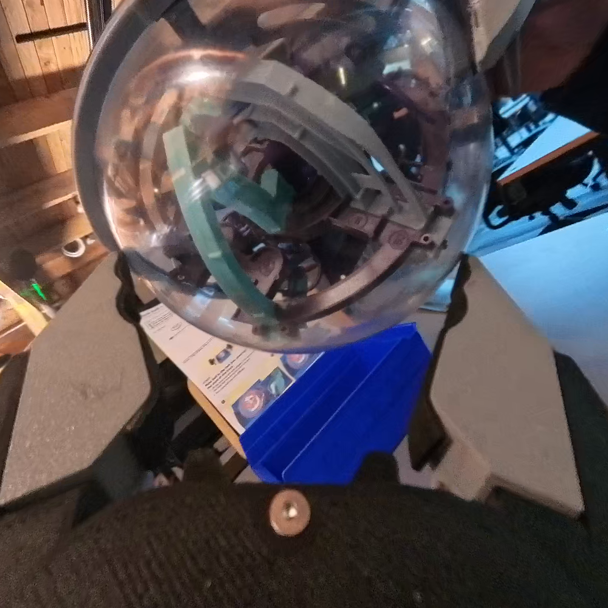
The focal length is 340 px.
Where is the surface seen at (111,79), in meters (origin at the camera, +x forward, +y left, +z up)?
(0.094, 0.057, 0.067)

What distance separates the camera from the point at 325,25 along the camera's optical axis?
0.092 metres

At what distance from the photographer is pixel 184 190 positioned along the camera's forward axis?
0.093 metres

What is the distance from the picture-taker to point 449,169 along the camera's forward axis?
11.1 centimetres

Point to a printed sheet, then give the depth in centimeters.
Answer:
[203,356], 70.9 centimeters

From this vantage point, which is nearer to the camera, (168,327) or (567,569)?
(567,569)

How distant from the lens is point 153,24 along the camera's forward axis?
0.088m

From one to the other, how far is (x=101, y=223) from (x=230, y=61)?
0.069 metres

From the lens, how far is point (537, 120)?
2.829m

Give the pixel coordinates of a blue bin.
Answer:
[331,404]

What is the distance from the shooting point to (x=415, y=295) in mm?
127

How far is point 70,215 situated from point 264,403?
5.441m

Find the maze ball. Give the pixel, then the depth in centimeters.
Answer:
(283, 139), 9.4 centimeters

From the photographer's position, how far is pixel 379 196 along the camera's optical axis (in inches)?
4.15

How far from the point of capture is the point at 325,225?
10.9cm

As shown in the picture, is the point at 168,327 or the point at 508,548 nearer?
the point at 508,548

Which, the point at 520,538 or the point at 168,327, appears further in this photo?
the point at 168,327

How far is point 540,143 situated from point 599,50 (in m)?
2.120

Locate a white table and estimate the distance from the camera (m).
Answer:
(575, 289), 0.525 m

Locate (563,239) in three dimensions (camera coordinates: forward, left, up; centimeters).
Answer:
(67.3, -50.4, 13.2)
